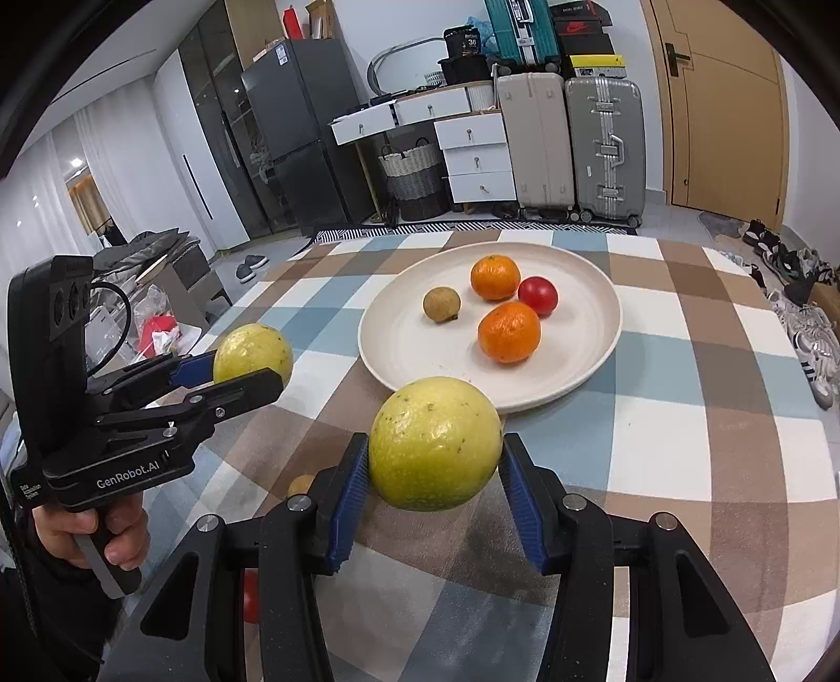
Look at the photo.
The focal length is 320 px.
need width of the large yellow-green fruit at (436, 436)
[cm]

4.4 cm

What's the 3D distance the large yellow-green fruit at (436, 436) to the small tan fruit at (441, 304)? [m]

0.166 m

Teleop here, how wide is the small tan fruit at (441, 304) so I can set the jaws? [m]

0.029 m

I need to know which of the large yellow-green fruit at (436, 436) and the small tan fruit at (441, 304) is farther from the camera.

The small tan fruit

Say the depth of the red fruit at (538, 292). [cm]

22.6 cm

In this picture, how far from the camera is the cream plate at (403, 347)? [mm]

251 mm

